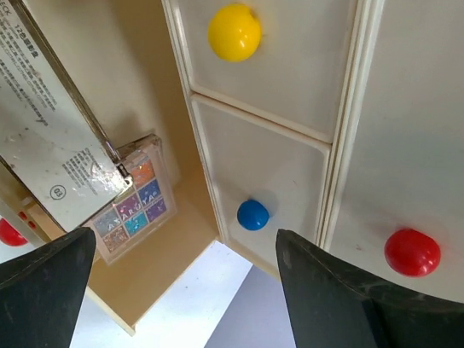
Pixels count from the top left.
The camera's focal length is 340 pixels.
Which direction in the picture, left or right, would the glitter palette seen at 133,209 travel if it were pushed directly away from the gripper?
Left
A cursor meant for the glitter palette seen at 133,209 was placed on the yellow knob seen at 234,32 by mistake. Which direction, as seen in this photo, corrects it: right or left?
Left
Would a robot that believes the labelled palette seen at 23,105 is further left than the yellow knob seen at 234,32 in this view be mistaken?
No
If the picture loses rows of pixels from its bottom, does the yellow knob seen at 234,32 outlast the labelled palette seen at 23,105?
Yes
Assuming identical actual sizes, which would cover fewer pixels: the yellow knob seen at 234,32 or the glitter palette seen at 133,209?
The glitter palette
Which side of the blue knob seen at 252,214, right or left in the camera view, faces away from the labelled palette seen at 23,105?
Right
